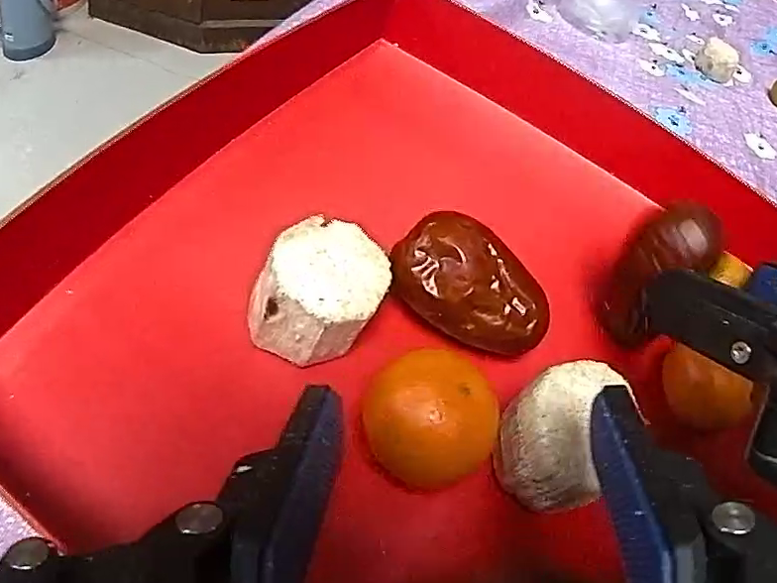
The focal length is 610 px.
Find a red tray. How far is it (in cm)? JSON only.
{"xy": [81, 352], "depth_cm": 12.9}
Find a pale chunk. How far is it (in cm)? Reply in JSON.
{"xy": [323, 281], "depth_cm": 14.5}
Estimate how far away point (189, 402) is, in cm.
13.4
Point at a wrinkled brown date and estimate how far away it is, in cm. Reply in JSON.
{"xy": [456, 272], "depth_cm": 16.0}
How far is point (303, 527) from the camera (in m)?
0.085
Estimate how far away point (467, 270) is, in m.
0.161
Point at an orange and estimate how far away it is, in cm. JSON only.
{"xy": [428, 414], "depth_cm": 12.8}
